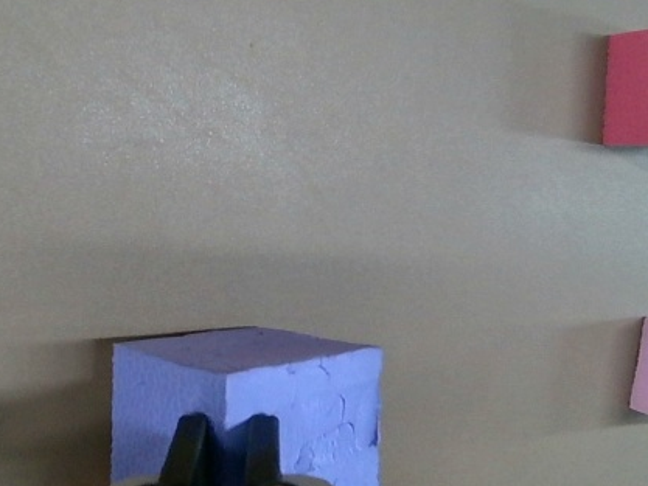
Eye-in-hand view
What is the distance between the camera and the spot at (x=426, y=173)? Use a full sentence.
The z-distance from the camera to the spot at (x=426, y=173) is 27 cm.
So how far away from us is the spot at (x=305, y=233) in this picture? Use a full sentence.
From the lens, the spot at (x=305, y=233) is about 24 cm away.
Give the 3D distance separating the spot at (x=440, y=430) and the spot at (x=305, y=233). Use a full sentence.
Going straight from the spot at (x=440, y=430) to the spot at (x=305, y=233) covers 13 cm.
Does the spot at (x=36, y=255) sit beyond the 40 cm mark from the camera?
no
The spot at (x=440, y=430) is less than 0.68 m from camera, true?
yes
